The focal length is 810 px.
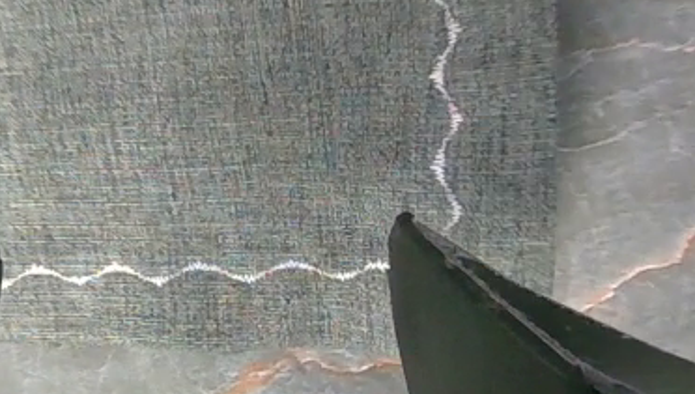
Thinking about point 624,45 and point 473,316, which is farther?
point 624,45

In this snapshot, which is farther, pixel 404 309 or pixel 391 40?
pixel 391 40

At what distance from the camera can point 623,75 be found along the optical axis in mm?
179

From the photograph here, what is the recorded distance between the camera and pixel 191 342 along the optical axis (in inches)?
8.47

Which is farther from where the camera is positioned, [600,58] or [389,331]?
[389,331]

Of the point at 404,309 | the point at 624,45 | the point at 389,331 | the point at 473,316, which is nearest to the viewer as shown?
the point at 473,316

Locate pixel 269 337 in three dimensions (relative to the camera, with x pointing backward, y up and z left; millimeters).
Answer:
(-212, -36, 21)

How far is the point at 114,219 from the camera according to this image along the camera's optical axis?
0.671 ft

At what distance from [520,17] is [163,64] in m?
0.081

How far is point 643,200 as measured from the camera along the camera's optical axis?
188 millimetres

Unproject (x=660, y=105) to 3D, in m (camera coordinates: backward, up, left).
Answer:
(-0.180, 0.019, -0.064)

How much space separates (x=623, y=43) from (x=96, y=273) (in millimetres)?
138

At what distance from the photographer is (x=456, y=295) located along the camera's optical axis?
0.115 m

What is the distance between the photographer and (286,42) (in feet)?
0.607

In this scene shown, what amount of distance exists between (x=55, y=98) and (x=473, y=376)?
0.133 m

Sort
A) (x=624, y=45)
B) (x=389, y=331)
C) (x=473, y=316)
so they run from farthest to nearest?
(x=389, y=331), (x=624, y=45), (x=473, y=316)

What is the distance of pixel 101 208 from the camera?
204 mm

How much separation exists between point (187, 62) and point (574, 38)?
8.5cm

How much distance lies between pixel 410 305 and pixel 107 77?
0.098 metres

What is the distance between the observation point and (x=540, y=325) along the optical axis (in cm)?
10.1

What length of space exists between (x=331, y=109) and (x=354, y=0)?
25mm

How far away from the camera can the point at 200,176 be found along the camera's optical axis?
0.648 feet

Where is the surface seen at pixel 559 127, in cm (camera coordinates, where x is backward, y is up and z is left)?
(-18.4, 1.5, -4.4)
